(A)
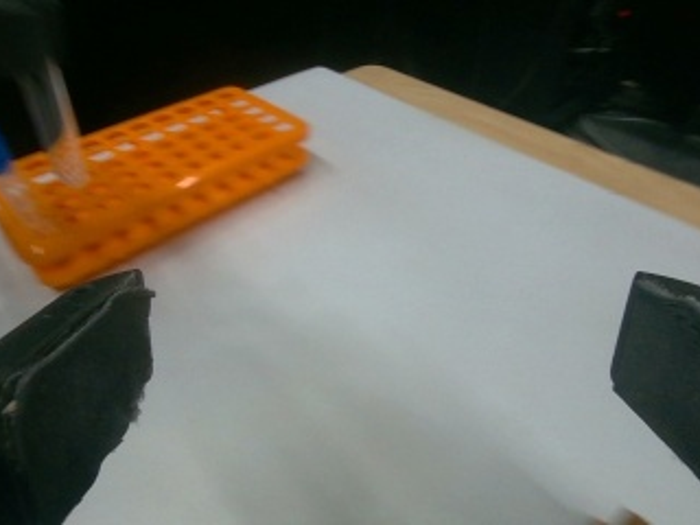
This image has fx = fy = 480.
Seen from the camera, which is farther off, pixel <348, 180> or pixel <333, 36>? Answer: pixel <333, 36>
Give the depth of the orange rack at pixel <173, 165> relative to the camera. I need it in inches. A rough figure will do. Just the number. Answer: 14
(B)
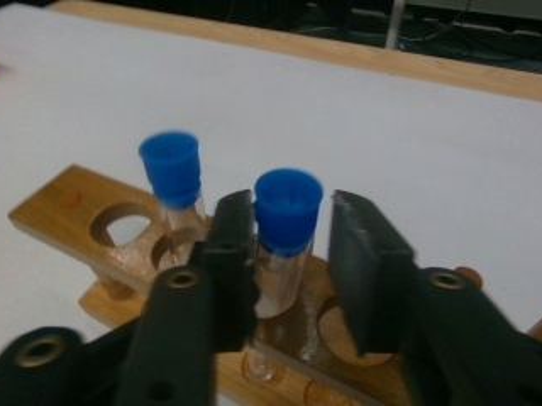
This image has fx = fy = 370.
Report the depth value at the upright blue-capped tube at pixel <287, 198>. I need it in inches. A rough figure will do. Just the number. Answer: 3
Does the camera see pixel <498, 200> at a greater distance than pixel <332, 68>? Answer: No.
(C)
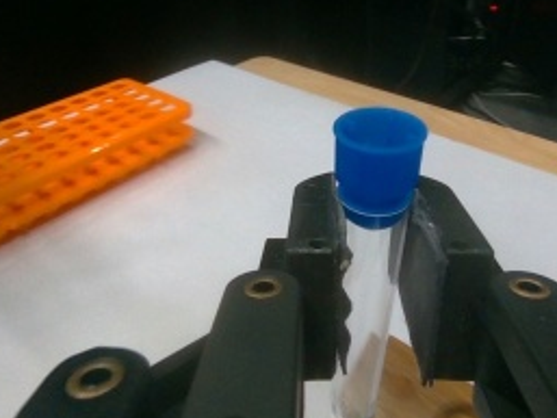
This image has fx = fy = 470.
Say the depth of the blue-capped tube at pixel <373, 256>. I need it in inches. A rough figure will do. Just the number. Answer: 3
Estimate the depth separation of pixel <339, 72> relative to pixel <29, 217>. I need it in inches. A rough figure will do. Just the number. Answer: 52
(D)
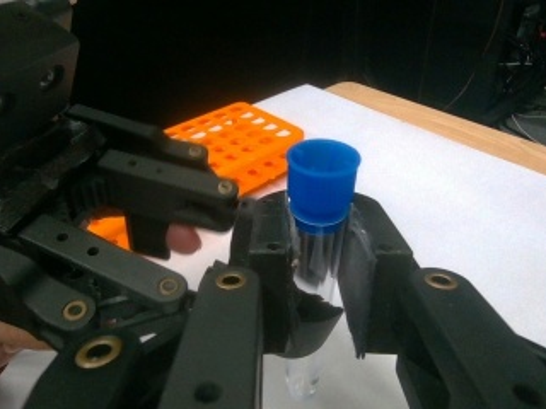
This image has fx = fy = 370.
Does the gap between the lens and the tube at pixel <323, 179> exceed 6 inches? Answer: No.
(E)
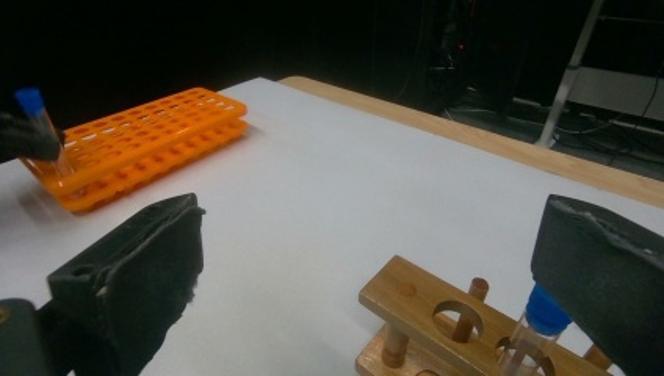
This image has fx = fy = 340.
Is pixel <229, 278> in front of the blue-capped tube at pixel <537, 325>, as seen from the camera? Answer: No.
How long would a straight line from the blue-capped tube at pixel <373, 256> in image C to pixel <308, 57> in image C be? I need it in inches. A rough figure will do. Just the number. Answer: 69
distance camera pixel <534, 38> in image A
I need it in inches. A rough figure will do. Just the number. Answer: 55
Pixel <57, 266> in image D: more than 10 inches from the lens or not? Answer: No.
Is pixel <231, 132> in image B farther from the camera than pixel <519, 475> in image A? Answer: Yes.
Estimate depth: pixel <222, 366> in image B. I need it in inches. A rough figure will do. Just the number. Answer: 7
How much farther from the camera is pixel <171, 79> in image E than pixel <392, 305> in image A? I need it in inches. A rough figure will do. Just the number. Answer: 34
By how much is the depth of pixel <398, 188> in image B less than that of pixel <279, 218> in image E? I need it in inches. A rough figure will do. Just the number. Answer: 3
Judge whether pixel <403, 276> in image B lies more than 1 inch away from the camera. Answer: Yes.
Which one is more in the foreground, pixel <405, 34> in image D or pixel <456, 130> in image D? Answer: pixel <456, 130> in image D
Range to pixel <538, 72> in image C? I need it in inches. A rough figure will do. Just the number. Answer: 66
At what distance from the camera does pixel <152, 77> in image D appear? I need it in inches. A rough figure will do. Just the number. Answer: 42
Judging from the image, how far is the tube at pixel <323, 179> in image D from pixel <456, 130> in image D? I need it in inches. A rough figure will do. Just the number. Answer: 20
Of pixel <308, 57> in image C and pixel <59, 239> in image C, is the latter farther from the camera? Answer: No.
